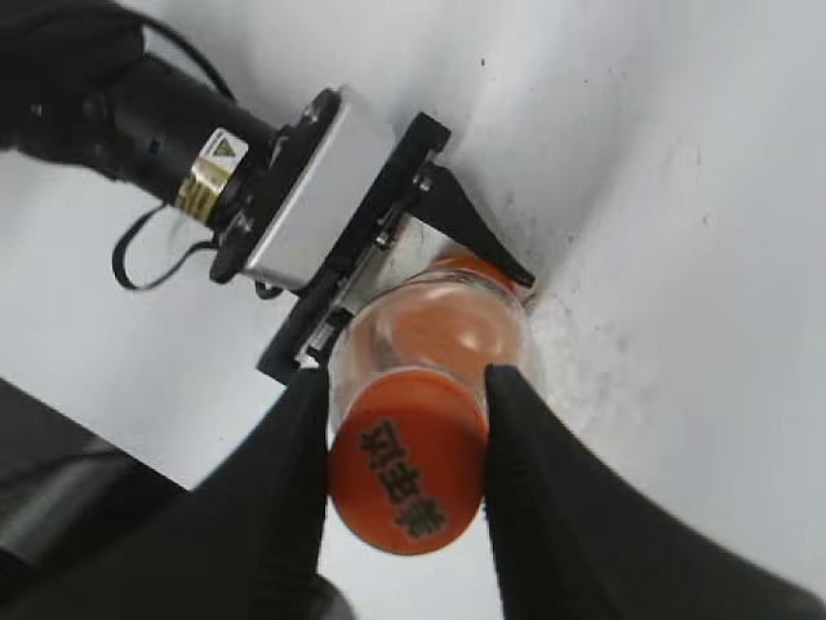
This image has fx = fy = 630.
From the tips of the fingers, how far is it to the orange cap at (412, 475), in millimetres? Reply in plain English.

The orange cap at (412, 475) is 20 mm away.

